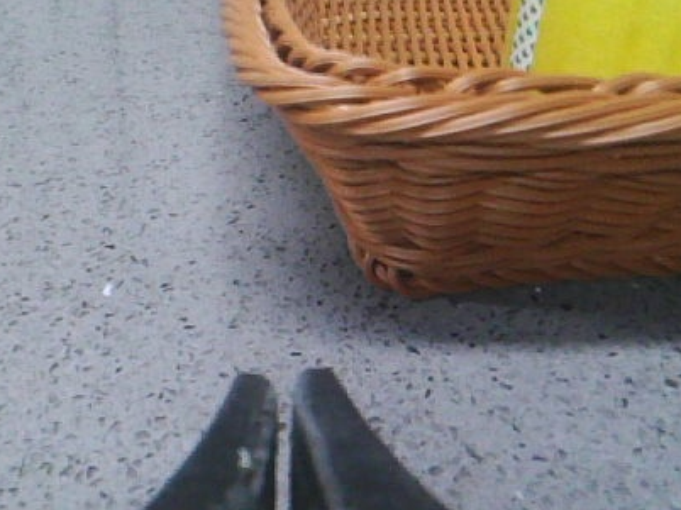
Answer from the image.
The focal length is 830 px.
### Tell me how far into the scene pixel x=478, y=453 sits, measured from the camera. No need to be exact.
17 cm

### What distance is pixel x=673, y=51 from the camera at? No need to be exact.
22 cm

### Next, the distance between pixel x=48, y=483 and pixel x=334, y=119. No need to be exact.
9 cm

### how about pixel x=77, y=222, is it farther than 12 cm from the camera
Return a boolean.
True

